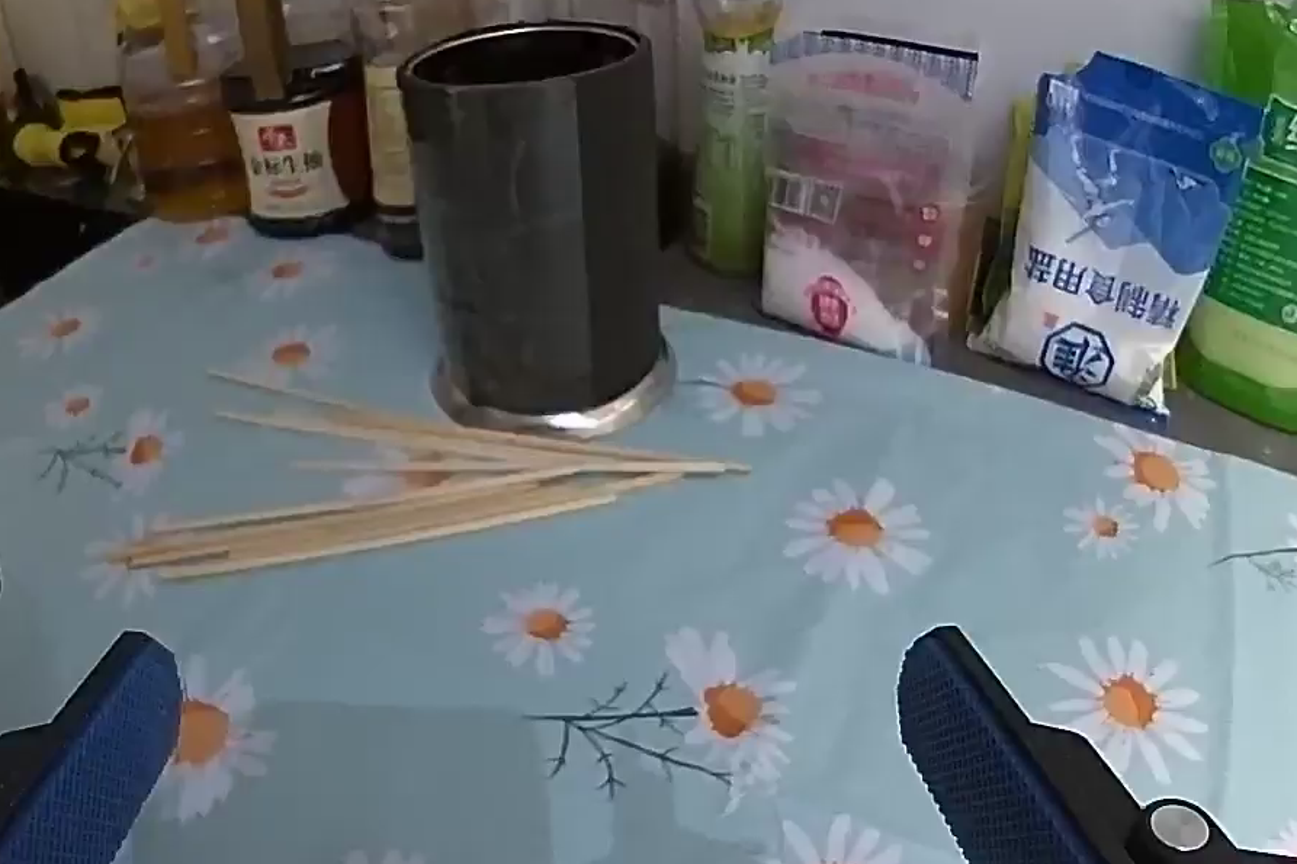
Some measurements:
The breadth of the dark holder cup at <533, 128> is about 98 mm.
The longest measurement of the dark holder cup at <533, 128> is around 191 mm.
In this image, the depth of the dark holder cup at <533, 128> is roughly 325 mm.
